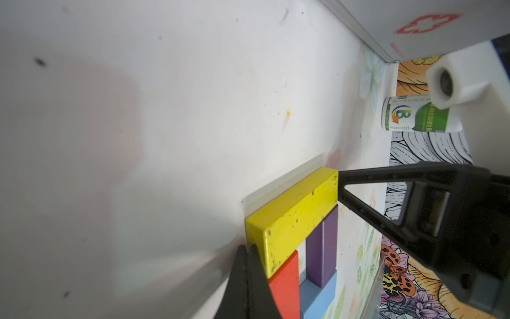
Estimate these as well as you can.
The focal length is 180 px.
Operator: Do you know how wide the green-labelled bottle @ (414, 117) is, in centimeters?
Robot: I'd put it at 4.8 cm.
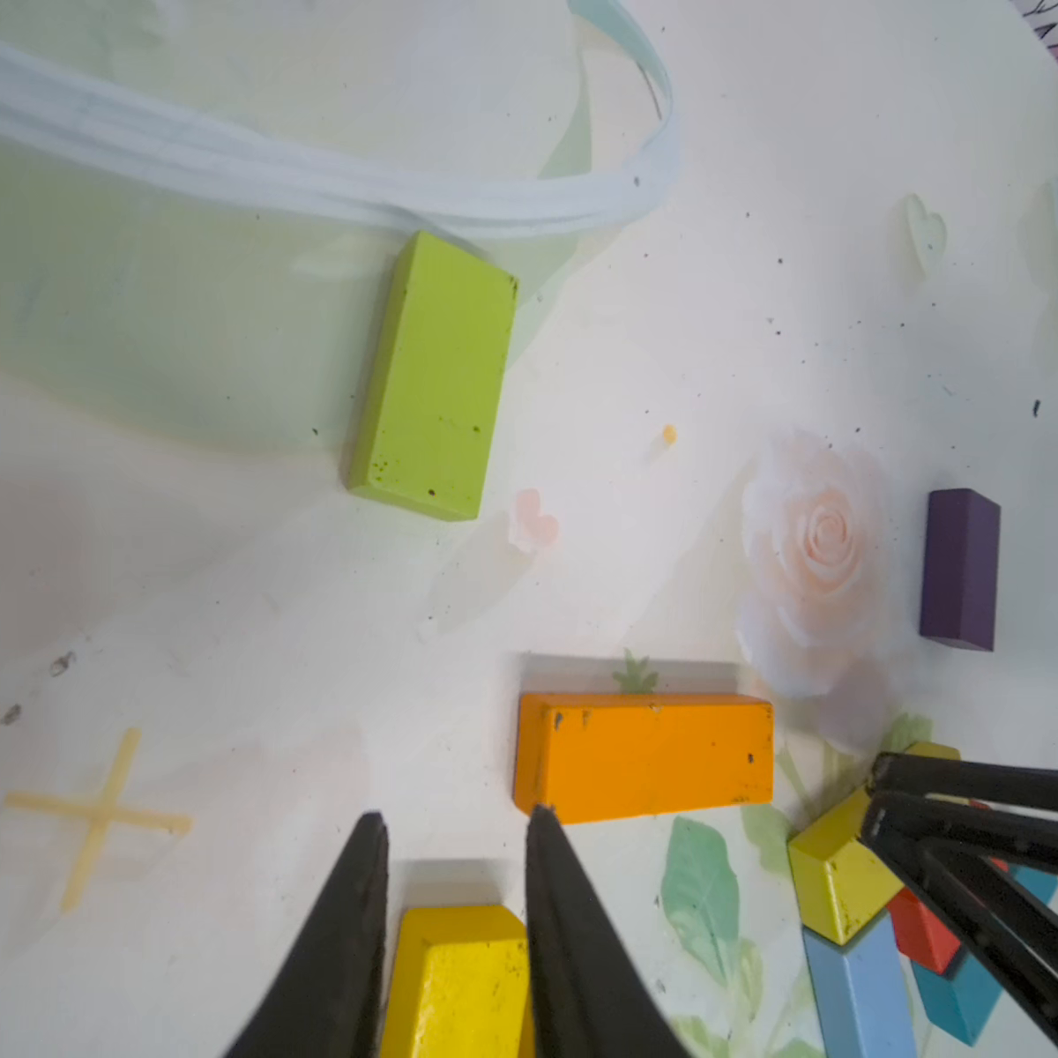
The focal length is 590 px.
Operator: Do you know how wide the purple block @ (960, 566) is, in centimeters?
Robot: I'd put it at 3.1 cm.
